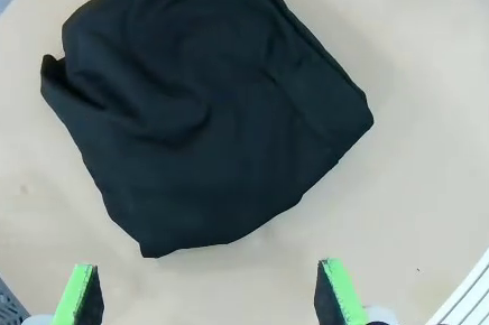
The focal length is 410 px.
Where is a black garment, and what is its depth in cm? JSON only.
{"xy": [203, 104], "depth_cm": 32.1}
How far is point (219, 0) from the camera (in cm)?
33.8
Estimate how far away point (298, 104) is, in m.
0.317
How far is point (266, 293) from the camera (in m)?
0.369
